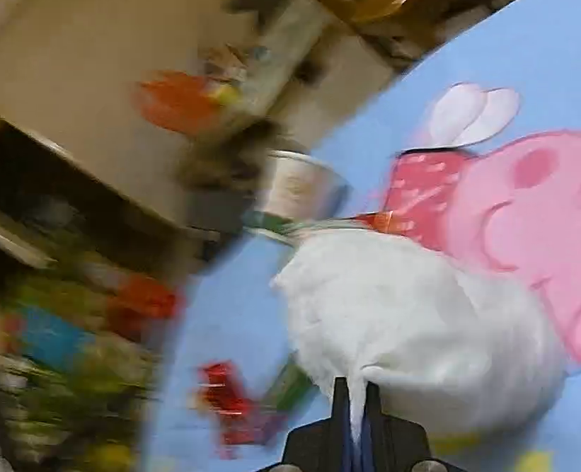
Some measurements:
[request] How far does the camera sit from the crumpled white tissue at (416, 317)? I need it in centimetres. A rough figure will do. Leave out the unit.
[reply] 12
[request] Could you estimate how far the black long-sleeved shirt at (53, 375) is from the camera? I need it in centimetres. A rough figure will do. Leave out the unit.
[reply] can't see any black long-sleeved shirt
